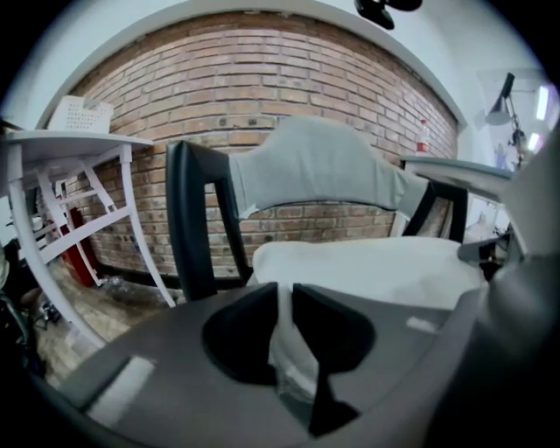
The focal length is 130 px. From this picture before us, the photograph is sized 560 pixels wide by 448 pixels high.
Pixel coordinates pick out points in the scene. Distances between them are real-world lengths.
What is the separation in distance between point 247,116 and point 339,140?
0.333 m

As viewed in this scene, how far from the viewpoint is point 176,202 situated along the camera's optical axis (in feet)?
0.261

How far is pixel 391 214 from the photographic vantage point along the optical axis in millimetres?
671

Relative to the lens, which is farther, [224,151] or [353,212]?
[353,212]

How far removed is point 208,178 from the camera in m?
0.115

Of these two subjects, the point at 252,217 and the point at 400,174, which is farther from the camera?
the point at 252,217

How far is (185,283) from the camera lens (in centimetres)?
9.1

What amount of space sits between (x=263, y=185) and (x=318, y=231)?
431 mm

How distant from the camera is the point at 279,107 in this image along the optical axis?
404 mm

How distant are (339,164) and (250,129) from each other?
0.334m

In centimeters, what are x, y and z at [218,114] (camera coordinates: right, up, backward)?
(-23.0, 38.9, -37.8)

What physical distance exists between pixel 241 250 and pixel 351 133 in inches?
18.00

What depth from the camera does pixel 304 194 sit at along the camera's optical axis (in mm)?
368

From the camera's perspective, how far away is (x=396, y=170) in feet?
0.977

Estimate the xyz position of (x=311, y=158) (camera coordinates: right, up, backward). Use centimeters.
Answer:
(8.6, 17.4, -34.8)

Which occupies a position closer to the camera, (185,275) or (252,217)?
(185,275)

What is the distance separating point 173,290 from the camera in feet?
1.894

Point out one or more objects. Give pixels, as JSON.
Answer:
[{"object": "cushion", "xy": [368, 268]}]
